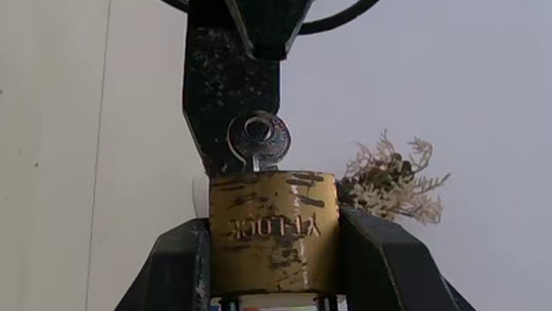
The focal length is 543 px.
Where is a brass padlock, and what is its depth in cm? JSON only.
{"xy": [272, 224], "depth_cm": 9.5}
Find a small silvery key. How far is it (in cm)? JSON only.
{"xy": [258, 140], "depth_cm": 10.9}
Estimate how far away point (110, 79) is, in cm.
44.7
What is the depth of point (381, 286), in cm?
7.6
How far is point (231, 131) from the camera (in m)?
0.110
